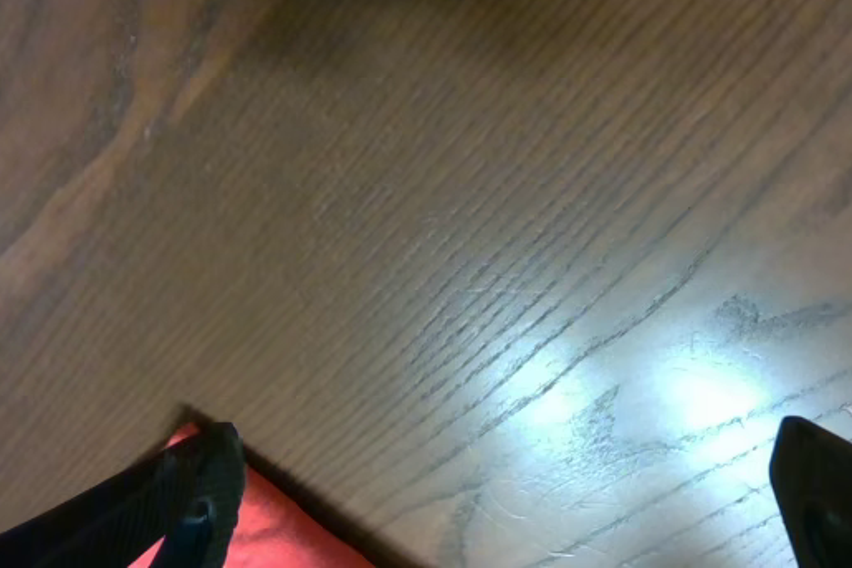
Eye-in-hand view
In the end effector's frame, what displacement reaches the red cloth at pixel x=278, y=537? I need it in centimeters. Left: 10.1 cm, down: 13.8 cm, forward: 9.4 cm.
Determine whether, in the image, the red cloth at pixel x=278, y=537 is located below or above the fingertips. Below.
